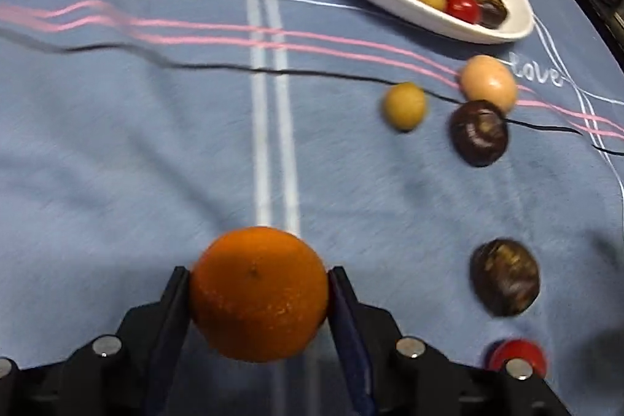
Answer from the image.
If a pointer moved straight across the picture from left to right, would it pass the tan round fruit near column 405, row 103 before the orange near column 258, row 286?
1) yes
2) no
2)
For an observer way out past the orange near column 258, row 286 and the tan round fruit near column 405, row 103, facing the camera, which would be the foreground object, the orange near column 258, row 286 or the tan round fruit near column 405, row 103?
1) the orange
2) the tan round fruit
2)
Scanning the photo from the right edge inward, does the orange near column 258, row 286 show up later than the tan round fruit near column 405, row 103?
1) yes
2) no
1)
